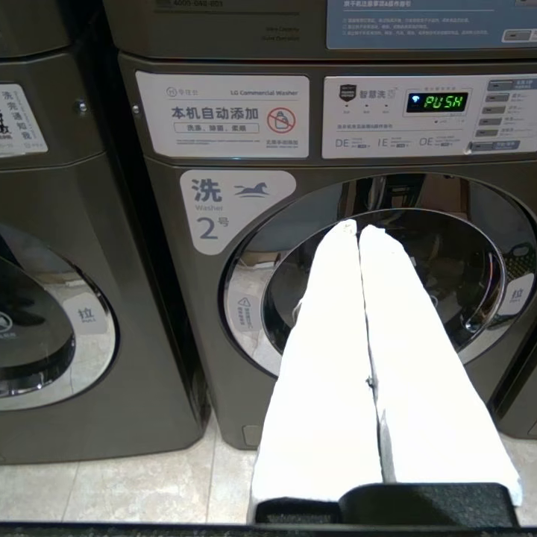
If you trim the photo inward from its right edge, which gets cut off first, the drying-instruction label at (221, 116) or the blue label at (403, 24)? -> the blue label
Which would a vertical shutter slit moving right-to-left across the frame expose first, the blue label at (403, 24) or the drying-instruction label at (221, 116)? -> the blue label
